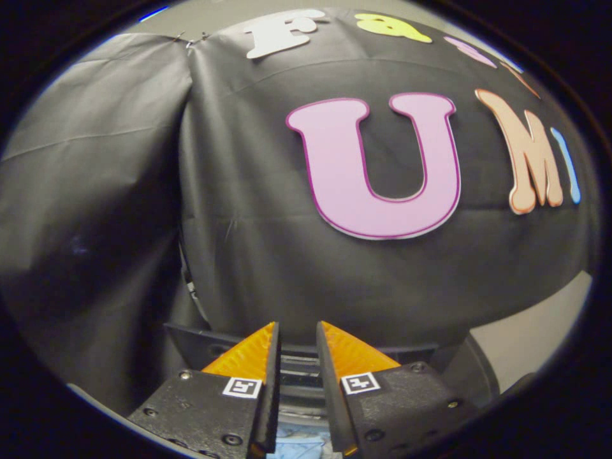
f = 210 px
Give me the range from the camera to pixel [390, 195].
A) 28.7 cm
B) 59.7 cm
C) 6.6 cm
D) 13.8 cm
A)
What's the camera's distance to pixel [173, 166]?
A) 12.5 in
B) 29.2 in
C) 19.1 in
A)
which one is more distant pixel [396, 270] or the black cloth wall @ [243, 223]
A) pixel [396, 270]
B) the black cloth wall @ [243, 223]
B)
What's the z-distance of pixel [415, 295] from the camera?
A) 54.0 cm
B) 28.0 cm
B)
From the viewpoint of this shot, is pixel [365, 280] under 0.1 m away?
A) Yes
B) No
B)
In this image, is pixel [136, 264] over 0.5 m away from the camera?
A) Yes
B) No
B)
